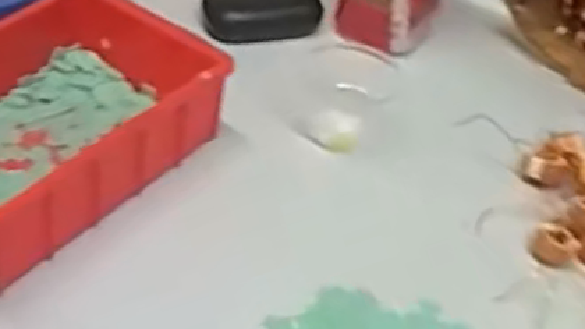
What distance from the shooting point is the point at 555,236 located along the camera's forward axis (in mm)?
553

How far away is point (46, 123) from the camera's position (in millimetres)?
566

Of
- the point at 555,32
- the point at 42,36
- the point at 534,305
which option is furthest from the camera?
the point at 555,32

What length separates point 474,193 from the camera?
585 millimetres

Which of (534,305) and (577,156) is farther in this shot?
(577,156)

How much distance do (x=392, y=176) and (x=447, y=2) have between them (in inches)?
9.21

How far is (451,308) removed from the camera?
51.4 cm

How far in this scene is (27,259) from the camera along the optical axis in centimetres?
46.3

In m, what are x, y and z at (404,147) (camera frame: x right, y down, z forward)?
(0.071, -0.011, 0.602)

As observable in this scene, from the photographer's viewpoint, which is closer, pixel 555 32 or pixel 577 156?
pixel 577 156

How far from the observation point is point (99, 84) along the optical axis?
0.596 metres

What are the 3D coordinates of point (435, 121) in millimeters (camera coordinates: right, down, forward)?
(91, -28, 612)

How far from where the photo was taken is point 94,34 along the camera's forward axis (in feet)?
1.945

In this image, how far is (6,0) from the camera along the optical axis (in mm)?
561

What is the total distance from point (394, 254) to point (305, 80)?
0.153 metres

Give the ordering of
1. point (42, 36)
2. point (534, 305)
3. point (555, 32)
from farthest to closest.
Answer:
1. point (555, 32)
2. point (42, 36)
3. point (534, 305)

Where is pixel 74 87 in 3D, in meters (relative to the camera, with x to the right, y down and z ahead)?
(-0.144, -0.051, 0.590)

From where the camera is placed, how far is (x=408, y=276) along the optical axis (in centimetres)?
52.6

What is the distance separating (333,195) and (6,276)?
0.669ft

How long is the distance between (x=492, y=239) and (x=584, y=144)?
0.095 m

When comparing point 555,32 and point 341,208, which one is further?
point 555,32

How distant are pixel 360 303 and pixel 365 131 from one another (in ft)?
0.485

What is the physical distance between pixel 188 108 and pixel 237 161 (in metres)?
0.056
